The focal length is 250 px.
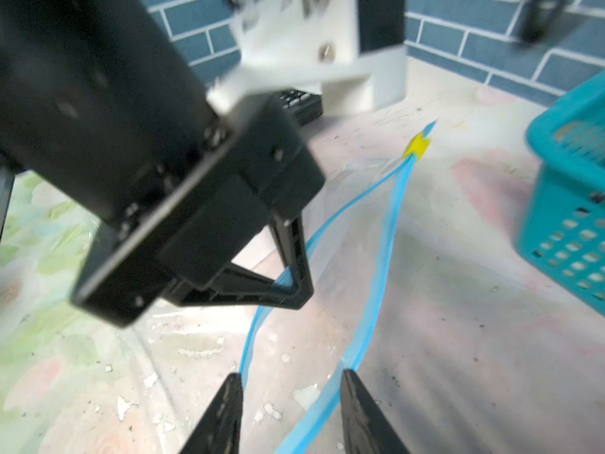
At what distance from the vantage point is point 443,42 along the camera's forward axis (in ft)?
1.602

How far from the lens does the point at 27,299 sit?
0.244m

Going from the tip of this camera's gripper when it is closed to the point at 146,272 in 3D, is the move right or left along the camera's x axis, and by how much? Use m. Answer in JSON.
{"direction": "left", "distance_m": 0.030}

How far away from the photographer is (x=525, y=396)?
0.177m

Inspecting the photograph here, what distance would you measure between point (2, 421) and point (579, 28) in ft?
2.319

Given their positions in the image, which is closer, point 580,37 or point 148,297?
point 148,297

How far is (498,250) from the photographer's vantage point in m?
0.246

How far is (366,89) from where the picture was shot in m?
0.109

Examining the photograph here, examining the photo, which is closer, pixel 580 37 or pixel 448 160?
pixel 448 160

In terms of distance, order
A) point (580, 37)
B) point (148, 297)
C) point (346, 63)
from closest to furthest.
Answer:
point (148, 297), point (346, 63), point (580, 37)

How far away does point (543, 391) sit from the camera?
178mm

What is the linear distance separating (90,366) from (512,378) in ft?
1.074

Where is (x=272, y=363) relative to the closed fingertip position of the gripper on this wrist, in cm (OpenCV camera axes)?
(-1.7, 4.6, 10.4)

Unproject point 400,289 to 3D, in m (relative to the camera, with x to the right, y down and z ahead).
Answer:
(0.085, 0.052, 0.228)

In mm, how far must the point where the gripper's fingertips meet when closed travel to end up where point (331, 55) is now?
118

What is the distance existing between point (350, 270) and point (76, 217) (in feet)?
1.142

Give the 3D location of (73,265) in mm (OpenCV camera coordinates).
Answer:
(-254, 40, 267)

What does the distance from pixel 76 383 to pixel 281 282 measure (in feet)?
0.679

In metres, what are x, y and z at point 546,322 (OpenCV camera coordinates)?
(0.187, 0.069, 0.205)

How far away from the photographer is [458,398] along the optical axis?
0.177 metres

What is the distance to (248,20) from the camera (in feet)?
0.299

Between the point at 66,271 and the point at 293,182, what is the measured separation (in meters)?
0.326

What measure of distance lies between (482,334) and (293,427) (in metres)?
0.156

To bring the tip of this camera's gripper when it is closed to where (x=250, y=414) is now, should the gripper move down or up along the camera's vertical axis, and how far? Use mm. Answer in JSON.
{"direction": "down", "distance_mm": 71}

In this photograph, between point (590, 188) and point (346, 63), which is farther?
point (590, 188)

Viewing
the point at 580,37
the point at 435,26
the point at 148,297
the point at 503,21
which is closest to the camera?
the point at 148,297

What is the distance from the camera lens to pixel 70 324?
0.739ft
